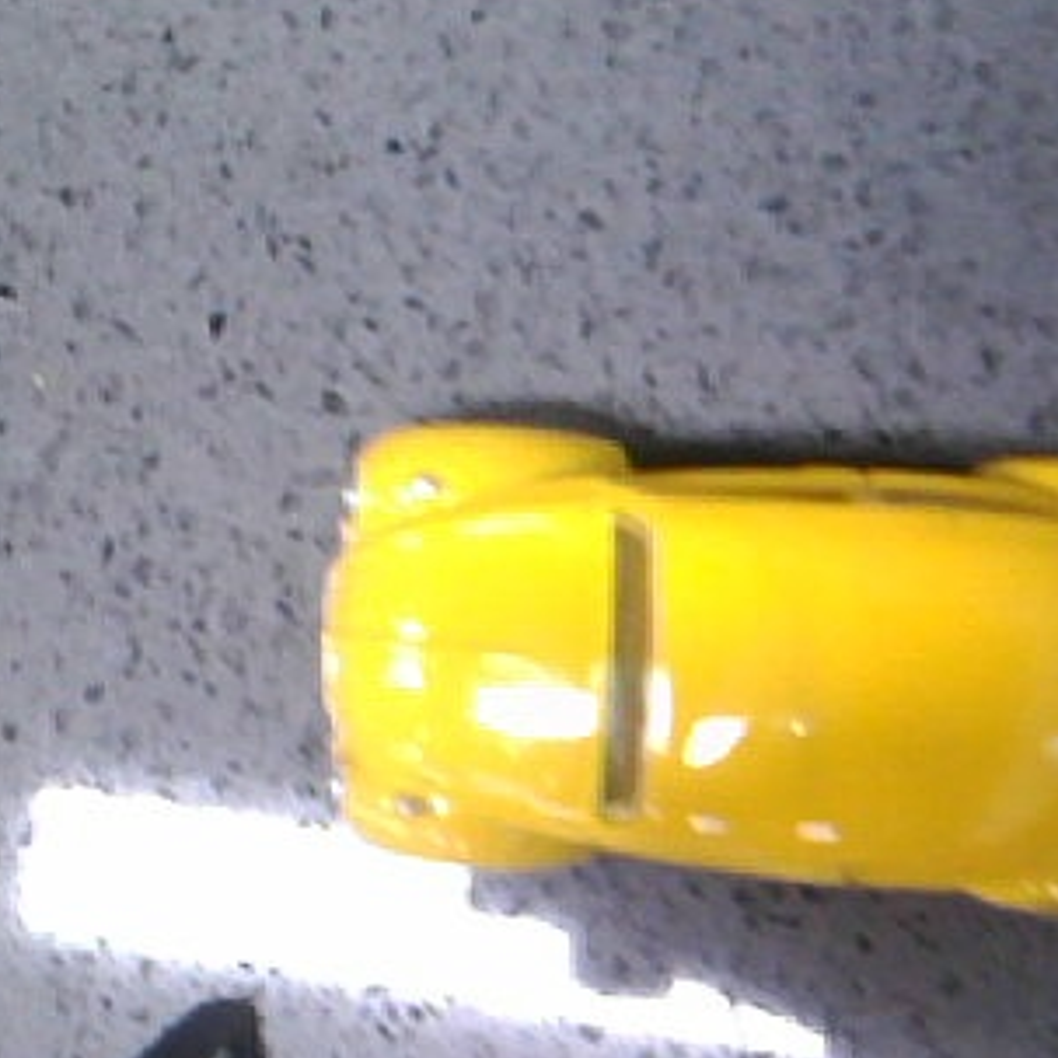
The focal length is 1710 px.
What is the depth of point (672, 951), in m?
0.202
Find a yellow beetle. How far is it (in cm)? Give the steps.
Location: (1017, 679)
Endpoints: (798, 878), (830, 467)
Apparent size = sqrt((830 - 798)**2 + (878 - 467)**2) = 412 px
Real size ~ 4.1 cm
Depth = focal length * real size / apparent size = 1710 * 4.1 / 412 = 17.0 cm
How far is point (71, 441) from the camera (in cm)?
20.5
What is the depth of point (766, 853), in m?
0.169
